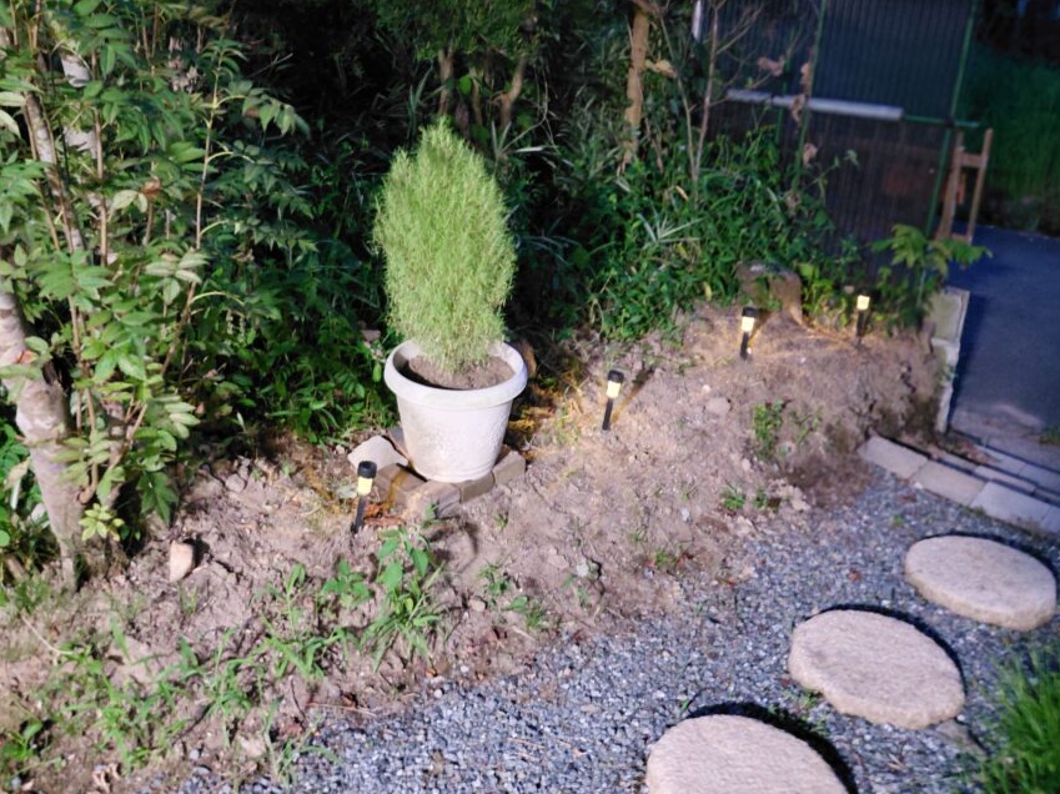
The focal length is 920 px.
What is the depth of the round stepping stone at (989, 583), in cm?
210.4
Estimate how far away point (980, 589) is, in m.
2.079
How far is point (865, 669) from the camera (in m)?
1.796
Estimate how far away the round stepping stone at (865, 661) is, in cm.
182.1
